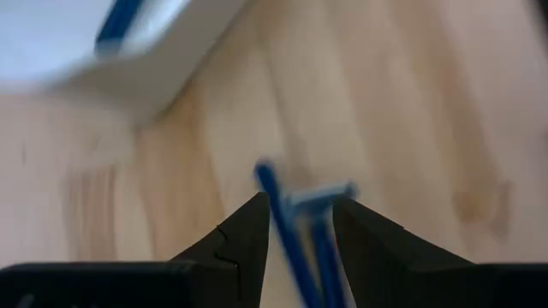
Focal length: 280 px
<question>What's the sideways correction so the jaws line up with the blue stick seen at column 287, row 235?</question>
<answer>left: 0.4 centimeters</answer>
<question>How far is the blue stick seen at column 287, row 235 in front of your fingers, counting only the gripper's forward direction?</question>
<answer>about 3.0 centimeters</answer>
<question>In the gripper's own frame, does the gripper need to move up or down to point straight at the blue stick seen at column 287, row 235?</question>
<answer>down</answer>
